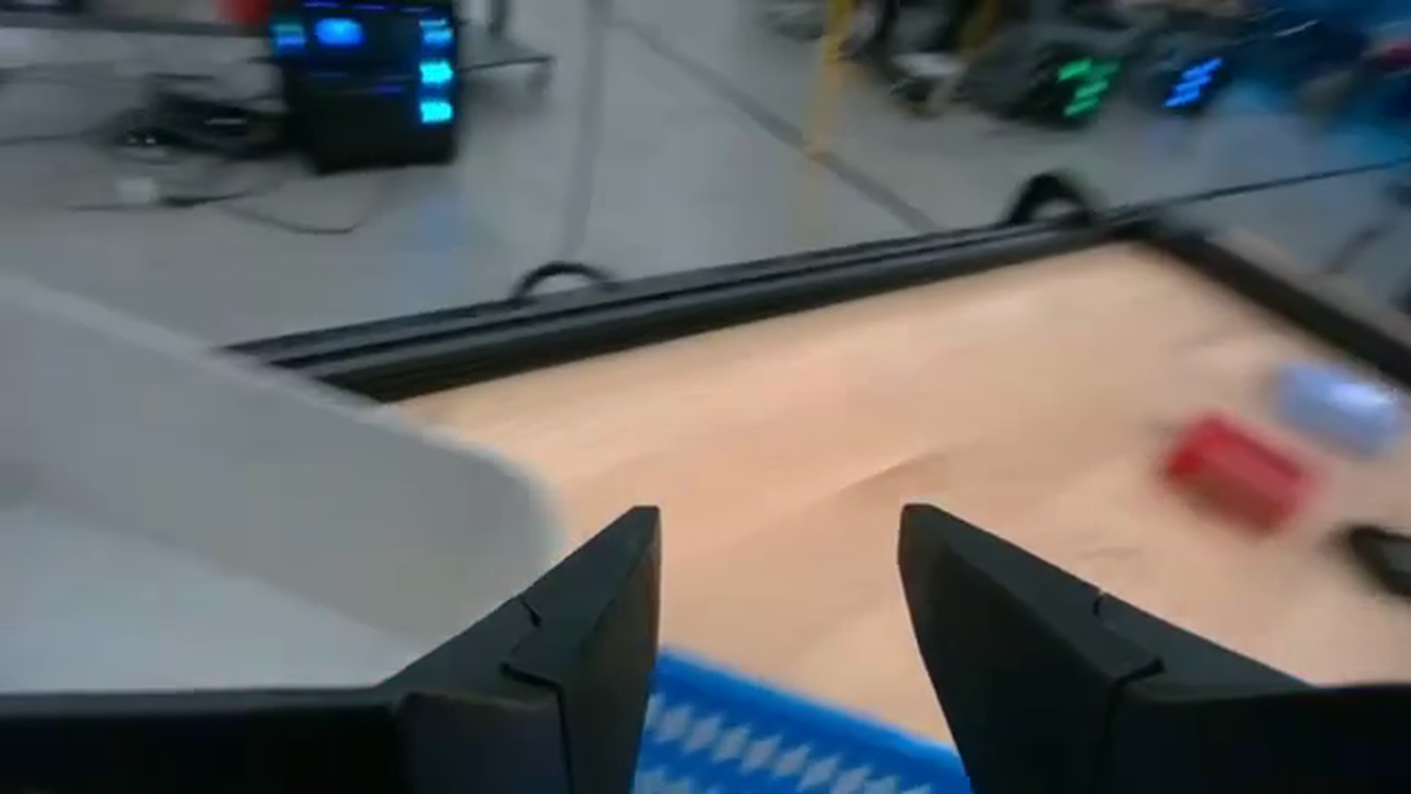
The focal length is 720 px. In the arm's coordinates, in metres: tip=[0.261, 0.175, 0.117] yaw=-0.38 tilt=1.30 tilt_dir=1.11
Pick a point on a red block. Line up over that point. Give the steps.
Red block: pixel (1226, 466)
Going straight down, the gripper lands: below the image
Error right in the image: about 0.269 m
Error up in the image: about 0.183 m
Image right, in the arm's axes = (cos(yaw), sin(yaw)) = (cos(-0.38), sin(-0.38)) = (0.929, -0.371)
Image up, in the arm's axes = (-sin(yaw), cos(yaw)) = (0.371, 0.929)
Move = error right * image right + error up * image up = 0.269 * (0.929, -0.371) + 0.183 * (0.371, 0.929) = (0.318, 0.070) m
New position = tip + move = (0.261, 0.175) + (0.318, 0.070) = (0.579, 0.245) m
Distance to move = sqrt(0.318^2 + 0.070^2) = 0.326 m
Lined up to begin with (within 0.02 m)? 0.326 >= 0.02, so no
